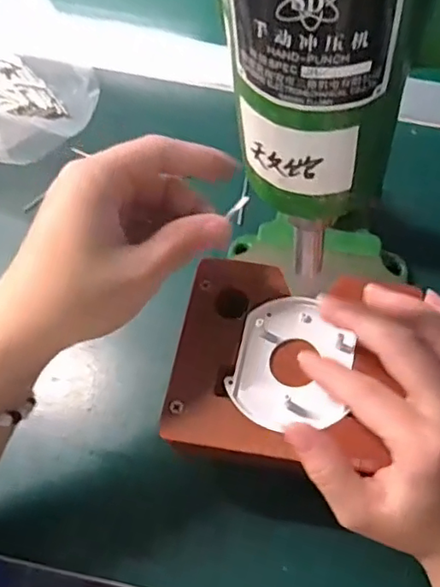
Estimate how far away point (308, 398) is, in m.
0.278
